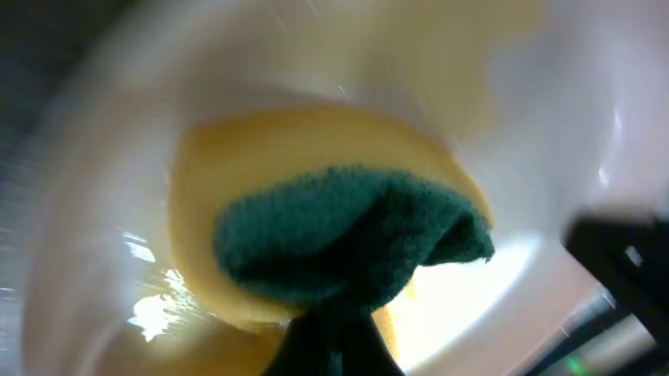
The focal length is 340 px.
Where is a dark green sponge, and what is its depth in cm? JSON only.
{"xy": [324, 240], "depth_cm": 8.9}
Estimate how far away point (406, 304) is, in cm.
13.0
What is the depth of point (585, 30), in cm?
9.2
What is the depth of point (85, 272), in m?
0.07
